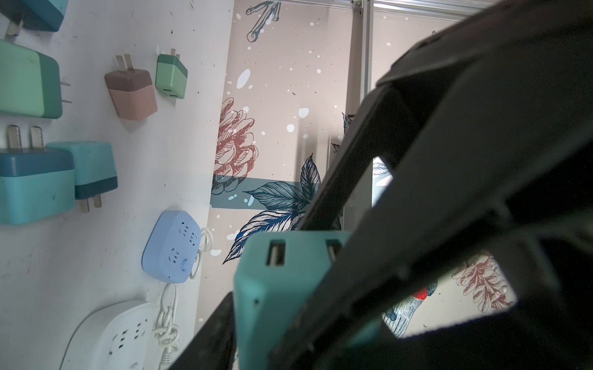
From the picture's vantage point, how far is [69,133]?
7.42 inches

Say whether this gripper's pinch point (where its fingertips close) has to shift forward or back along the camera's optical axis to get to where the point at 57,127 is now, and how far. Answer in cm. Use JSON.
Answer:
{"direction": "forward", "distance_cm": 8.4}

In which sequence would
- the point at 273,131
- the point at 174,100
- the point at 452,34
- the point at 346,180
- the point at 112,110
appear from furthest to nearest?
1. the point at 273,131
2. the point at 174,100
3. the point at 112,110
4. the point at 346,180
5. the point at 452,34

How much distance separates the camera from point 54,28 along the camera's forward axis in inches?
5.94

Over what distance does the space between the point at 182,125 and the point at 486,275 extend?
89.1 centimetres

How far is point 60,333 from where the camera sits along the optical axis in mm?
195

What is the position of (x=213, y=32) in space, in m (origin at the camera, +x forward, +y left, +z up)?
(0.494, 0.195, 0.332)

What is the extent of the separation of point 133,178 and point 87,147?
0.100 m

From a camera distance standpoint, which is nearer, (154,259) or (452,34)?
(452,34)

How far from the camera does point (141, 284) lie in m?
0.305

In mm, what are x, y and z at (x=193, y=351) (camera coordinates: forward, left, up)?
(62, 30, -47)

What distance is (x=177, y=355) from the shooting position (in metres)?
0.431

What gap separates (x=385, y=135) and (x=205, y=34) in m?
0.526

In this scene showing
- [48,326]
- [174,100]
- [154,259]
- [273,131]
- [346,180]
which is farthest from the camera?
[273,131]

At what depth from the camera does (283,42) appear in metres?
0.651

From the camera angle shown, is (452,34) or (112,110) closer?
(452,34)

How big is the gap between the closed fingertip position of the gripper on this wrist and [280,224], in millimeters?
512

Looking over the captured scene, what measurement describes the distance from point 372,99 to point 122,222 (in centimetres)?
31.4

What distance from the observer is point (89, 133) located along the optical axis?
0.207 m

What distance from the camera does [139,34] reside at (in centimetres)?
26.4

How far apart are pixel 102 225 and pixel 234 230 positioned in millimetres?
367

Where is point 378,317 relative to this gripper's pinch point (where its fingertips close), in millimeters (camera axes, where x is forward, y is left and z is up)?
(-56, -16, 27)

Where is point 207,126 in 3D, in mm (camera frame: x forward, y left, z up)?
(500, 211, 125)

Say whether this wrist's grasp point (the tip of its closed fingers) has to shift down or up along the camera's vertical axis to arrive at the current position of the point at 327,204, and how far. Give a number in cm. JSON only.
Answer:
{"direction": "up", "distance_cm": 4.2}

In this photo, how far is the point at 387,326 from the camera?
6.0 centimetres

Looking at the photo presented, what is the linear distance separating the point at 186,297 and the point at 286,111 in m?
0.518

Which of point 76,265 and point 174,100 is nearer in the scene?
point 76,265
